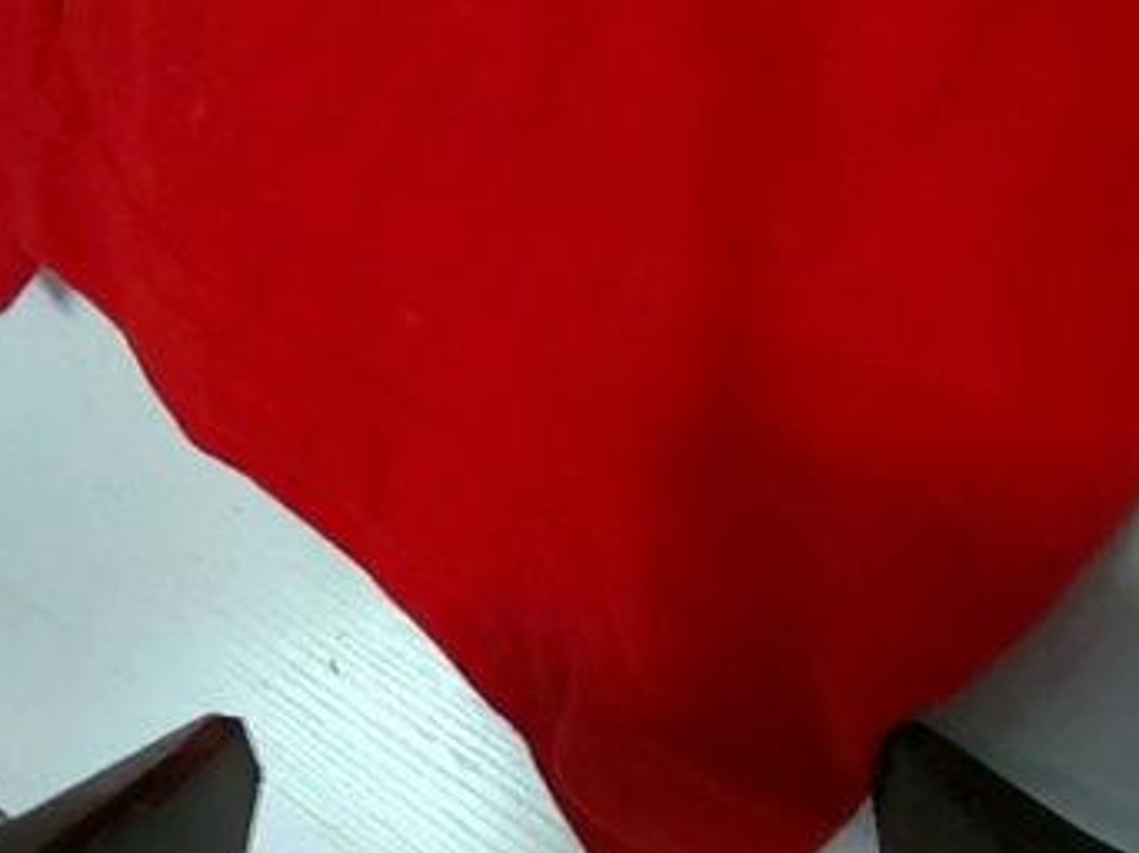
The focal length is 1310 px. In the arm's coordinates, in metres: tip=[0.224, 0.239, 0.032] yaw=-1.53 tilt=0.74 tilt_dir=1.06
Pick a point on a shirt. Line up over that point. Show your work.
Shirt: pixel (721, 218)
Going straight down, the gripper lands at: (642, 692)
Offset right in the picture ≈ 0.006 m
Offset up in the picture ≈ 0.058 m
Picture right, in the arm's axes = (cos(yaw), sin(yaw)) = (cos(-1.53), sin(-1.53)) = (0.041, -0.999)
Picture up, in the arm's axes = (-sin(yaw), cos(yaw)) = (0.999, 0.041)
Move = offset right × picture right + offset up × picture up = 0.006 × (0.041, -0.999) + 0.058 × (0.999, 0.041) = (0.058, -0.004) m
Goal = tip + move = (0.224, 0.239) + (0.058, -0.004) = (0.282, 0.235) m
Distance to move = √(0.058² + (-0.004)²) = 0.058 m
Lined up before the move (within 0.02 m)? 0.058 ≥ 0.02, so no
